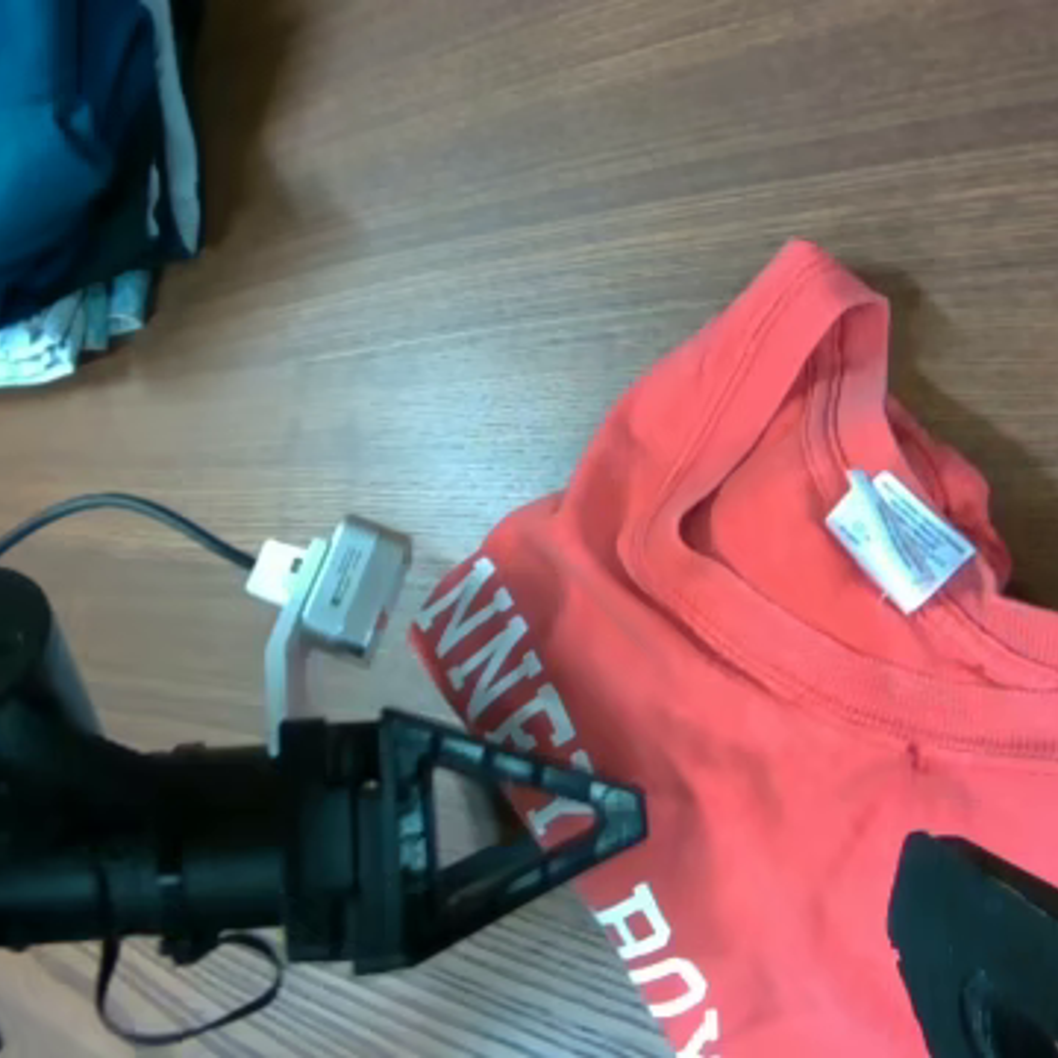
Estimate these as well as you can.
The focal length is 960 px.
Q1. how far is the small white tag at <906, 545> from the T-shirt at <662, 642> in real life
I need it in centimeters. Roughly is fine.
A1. 8 cm

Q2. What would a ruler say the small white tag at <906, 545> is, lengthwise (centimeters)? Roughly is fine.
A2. 4 cm

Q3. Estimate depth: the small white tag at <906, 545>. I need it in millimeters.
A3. 268 mm

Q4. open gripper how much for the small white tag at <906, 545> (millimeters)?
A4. 24 mm

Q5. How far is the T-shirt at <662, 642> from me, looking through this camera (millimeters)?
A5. 308 mm

